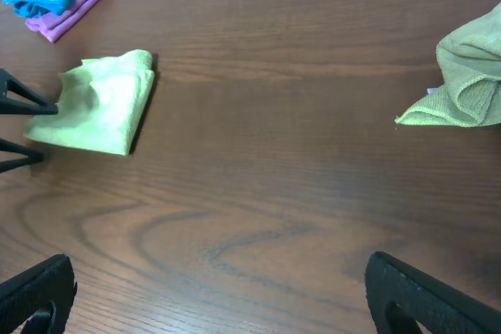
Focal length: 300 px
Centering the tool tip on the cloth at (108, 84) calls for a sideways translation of sixteen centimetres to the left.
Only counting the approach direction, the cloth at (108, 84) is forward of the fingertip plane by thirty-seven centimetres.
